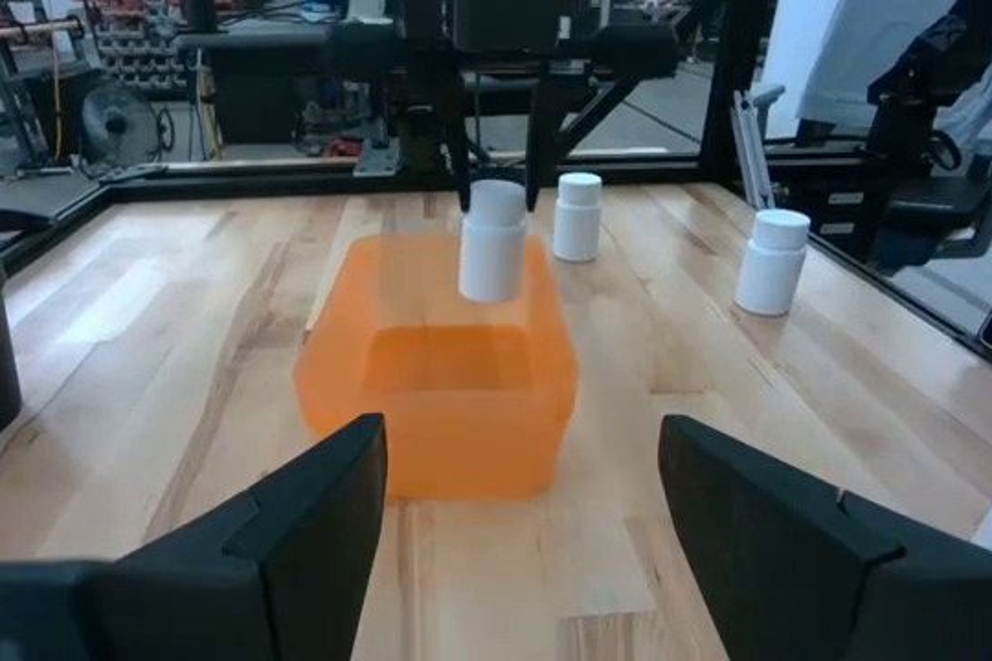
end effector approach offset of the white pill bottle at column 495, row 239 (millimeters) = 266
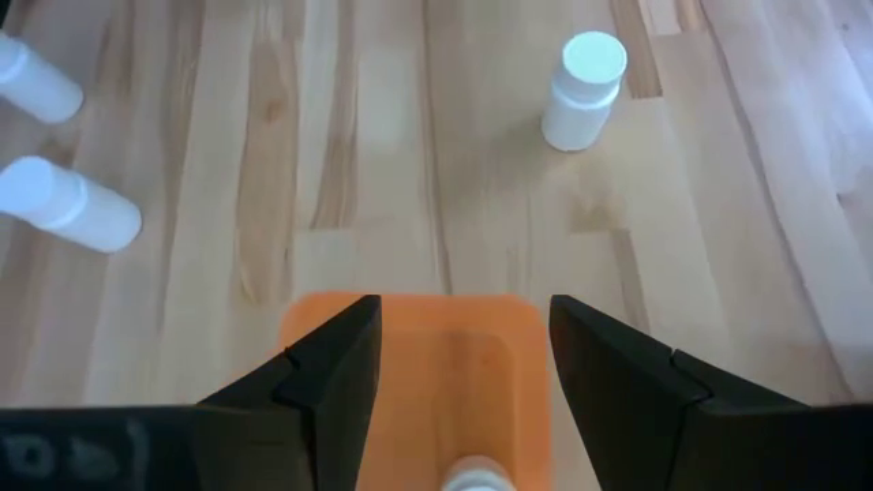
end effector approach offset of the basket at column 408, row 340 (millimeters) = 139
